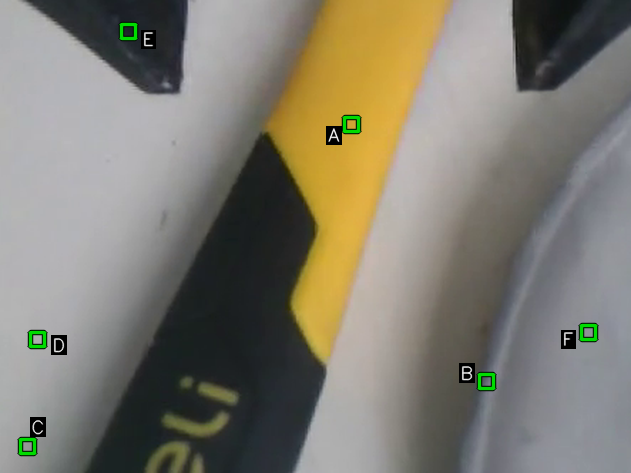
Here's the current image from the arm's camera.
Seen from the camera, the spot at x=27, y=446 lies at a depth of 12.6 cm.
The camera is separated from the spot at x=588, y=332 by 12.8 cm.
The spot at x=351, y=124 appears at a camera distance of 13.4 cm.
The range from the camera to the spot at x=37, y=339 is 13.3 cm.
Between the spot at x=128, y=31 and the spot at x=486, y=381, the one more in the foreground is the spot at x=128, y=31.
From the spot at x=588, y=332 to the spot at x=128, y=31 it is 9.3 cm.
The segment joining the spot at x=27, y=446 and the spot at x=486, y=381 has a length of 8.1 cm.
